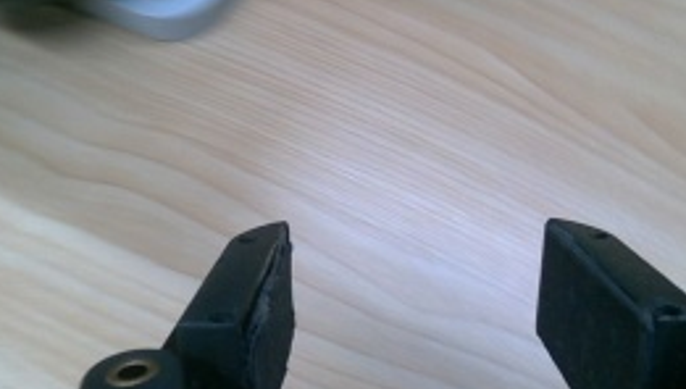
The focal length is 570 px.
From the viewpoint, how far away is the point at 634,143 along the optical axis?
21.3 cm

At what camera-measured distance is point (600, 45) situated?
0.24 metres

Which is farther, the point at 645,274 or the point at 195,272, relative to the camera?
the point at 195,272

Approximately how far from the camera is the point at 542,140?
21.3cm

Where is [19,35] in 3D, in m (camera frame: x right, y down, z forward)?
(-0.127, -0.062, 0.232)

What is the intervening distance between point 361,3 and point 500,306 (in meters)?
0.14

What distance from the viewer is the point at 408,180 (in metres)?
0.20

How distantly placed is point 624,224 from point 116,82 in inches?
7.63

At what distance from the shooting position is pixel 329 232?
194 millimetres

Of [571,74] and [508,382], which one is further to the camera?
[571,74]

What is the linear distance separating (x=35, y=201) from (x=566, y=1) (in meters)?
0.23

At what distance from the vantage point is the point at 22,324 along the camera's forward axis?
0.18 m

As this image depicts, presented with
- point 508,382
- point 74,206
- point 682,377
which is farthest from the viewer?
point 74,206

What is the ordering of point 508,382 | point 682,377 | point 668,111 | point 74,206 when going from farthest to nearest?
point 668,111 > point 74,206 > point 508,382 > point 682,377

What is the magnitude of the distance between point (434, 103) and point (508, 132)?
0.098ft

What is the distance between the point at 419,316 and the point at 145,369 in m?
0.12

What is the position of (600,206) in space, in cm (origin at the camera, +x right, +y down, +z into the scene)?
(9.2, 0.4, 20.0)

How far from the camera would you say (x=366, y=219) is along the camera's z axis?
196 mm

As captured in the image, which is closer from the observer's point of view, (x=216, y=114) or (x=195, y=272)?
(x=195, y=272)

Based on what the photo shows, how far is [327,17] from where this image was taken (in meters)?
0.24

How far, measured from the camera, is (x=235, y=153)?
8.18 inches

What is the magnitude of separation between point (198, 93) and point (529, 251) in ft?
0.44

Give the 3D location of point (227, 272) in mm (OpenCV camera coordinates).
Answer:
(-17, 11, 84)
